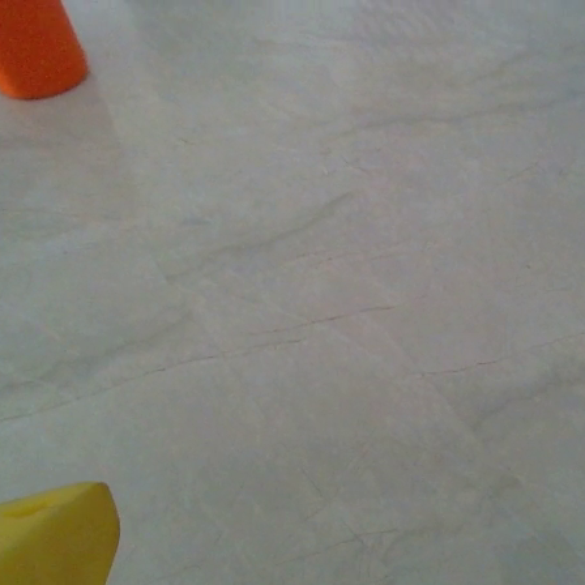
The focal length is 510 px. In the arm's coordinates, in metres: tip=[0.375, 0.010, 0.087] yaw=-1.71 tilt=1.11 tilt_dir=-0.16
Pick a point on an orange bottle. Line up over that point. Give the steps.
Orange bottle: pixel (25, 45)
Going straight down, the gripper lands at: (360, 583)
Offset right in the image: about -0.177 m
Offset up in the image: about 0.245 m
Image right, in the arm's axes = (cos(yaw), sin(yaw)) = (cos(-1.71), sin(-1.71)) = (-0.139, -0.990)
Image up, in the arm's axes = (-sin(yaw), cos(yaw)) = (0.990, -0.139)
Move = offset right * image right + offset up * image up = -0.177 * (-0.139, -0.990) + 0.245 * (0.990, -0.139) = (0.267, 0.141) m
New position = tip + move = (0.375, 0.010) + (0.267, 0.141) = (0.642, 0.151) m
Length of the move = sqrt(0.267^2 + 0.141^2) = 0.302 m
Lined up before moving (within 0.02 m)? 0.302 >= 0.02, so no
